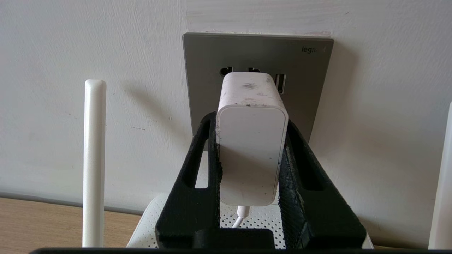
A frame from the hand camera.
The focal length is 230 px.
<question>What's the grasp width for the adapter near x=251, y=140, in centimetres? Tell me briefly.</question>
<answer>3cm wide.</answer>
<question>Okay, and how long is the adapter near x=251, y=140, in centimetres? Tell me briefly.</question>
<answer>Looks like 7cm.</answer>
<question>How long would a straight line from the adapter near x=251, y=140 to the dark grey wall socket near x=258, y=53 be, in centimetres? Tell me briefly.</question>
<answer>It's about 5cm.</answer>
